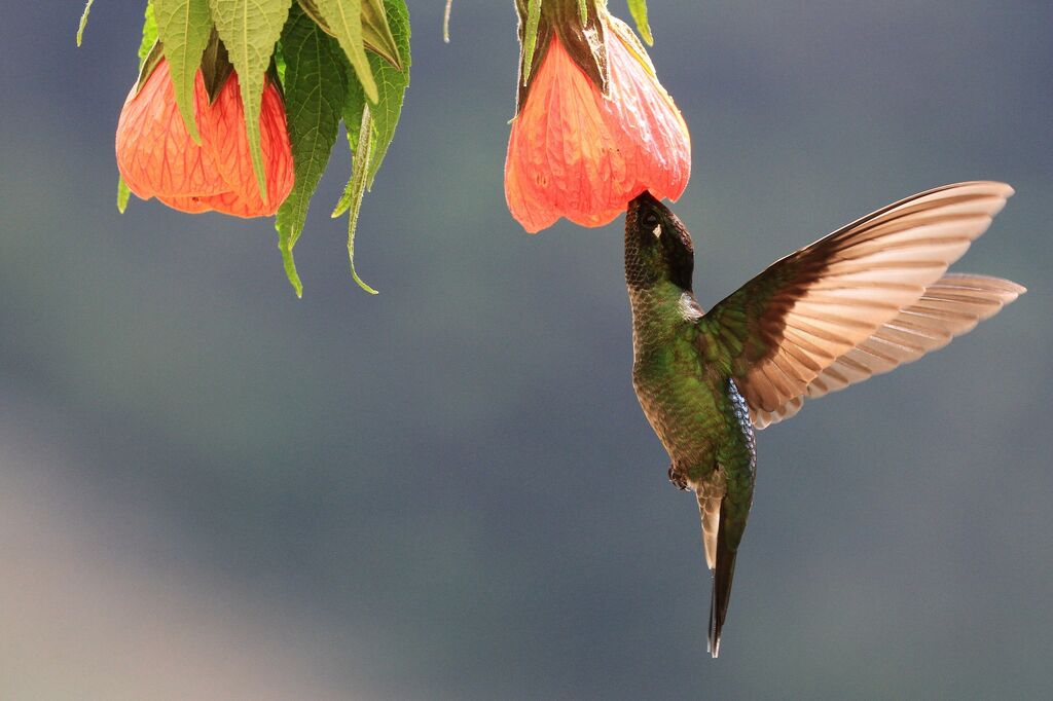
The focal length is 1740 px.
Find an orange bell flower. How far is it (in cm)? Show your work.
Pixel: (593, 134)
Edge pixels: (538, 230), (638, 41)
Size in the image = √((638 - 538)² + (230 - 41)²) = 214 px
Actual size ≈ 4.5 cm
Distance from the camera = focal length · actual size / size in the image = 1740 · 4.5 / 214 = 36.6 cm
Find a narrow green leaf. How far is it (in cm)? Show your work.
Pixel: (309, 121)
Edge pixels: (298, 294), (315, 25)
Size in the image = √((315 - 298)² + (294 - 25)²) = 270 px
Actual size ≈ 5.8 cm
Distance from the camera = focal length · actual size / size in the image = 1740 · 5.8 / 270 = 37.4 cm
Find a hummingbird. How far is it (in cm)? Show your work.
Pixel: (790, 337)
Edge pixels: (655, 430), (1005, 185)
Size in the image = √((1005 - 655)² + (430 - 185)²) = 427 px
Actual size ≈ 10.2 cm
Distance from the camera = focal length · actual size / size in the image = 1740 · 10.2 / 427 = 41.6 cm
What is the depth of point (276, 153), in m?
0.367
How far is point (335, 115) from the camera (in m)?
0.374
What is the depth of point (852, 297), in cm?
39.3
